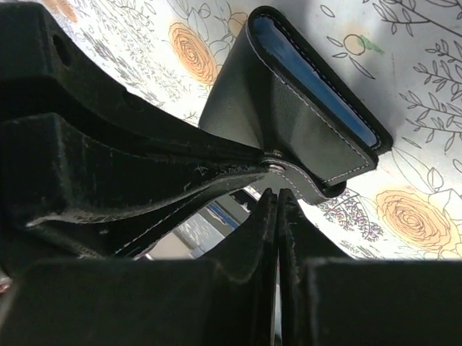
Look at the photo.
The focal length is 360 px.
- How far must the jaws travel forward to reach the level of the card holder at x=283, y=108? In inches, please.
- 1 in
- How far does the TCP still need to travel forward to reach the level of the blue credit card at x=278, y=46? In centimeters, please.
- 4 cm
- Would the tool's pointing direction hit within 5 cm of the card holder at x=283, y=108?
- yes
